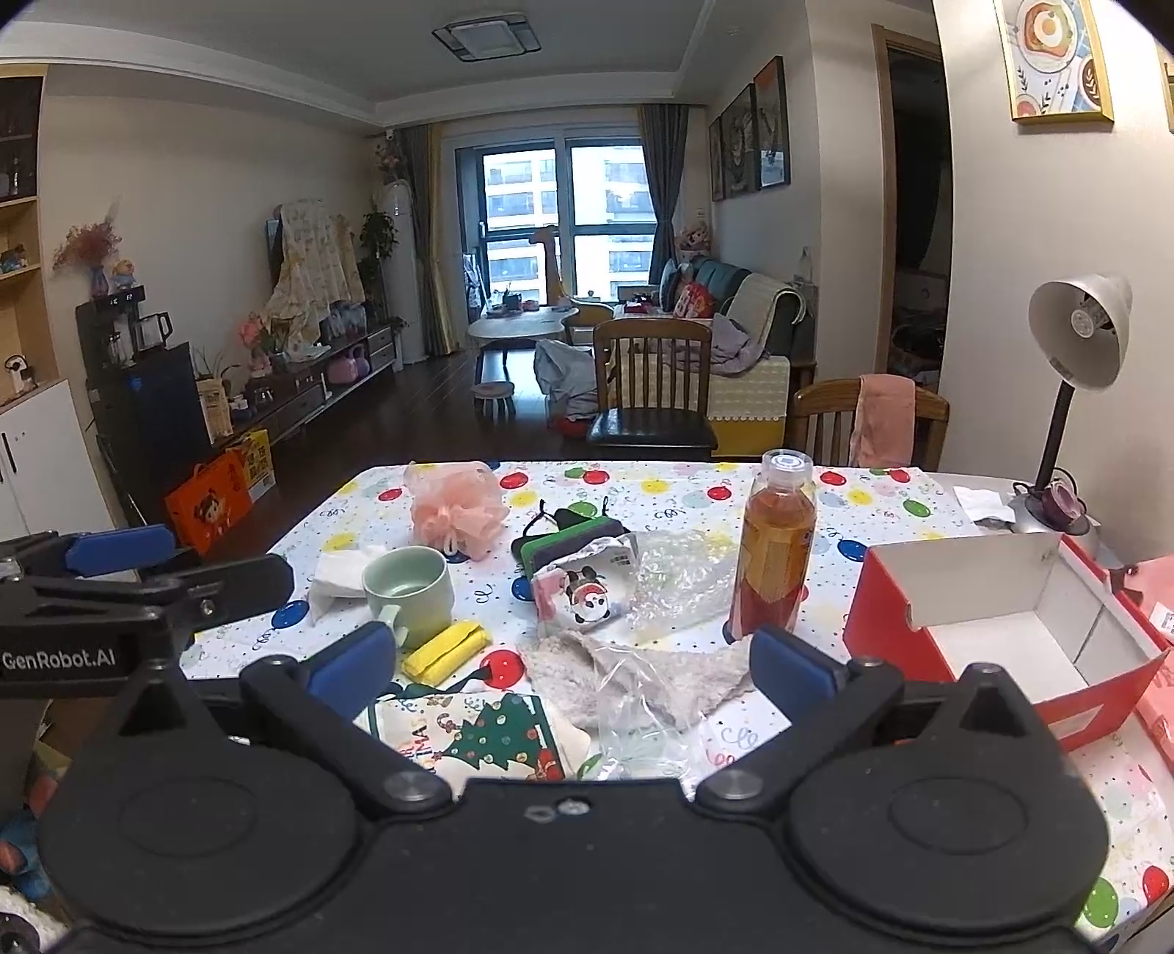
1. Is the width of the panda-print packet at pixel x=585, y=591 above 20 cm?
No
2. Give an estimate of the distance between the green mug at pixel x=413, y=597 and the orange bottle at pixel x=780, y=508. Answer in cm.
Roughly 34 cm
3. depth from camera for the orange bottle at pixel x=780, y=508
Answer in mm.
Roughly 440 mm
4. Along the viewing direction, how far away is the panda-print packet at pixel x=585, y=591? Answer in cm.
Roughly 55 cm
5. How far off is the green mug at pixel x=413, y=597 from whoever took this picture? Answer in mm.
Roughly 487 mm
